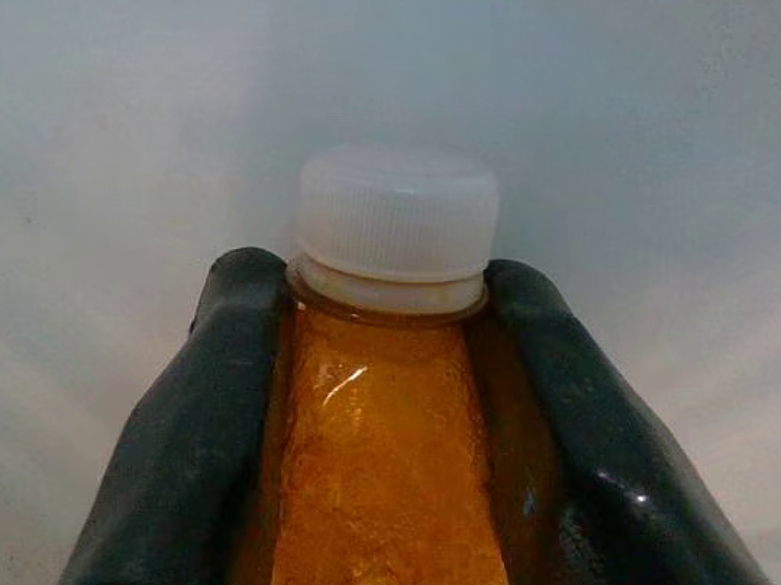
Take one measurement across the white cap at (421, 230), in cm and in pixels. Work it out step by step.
True span ≈ 2.8 cm
Edges: (298, 225), (493, 233)
Apparent span = √((493 − 298)² + (233 − 225)²) = 195 px
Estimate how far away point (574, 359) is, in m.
0.067
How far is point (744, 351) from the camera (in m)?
0.102
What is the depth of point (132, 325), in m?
0.112
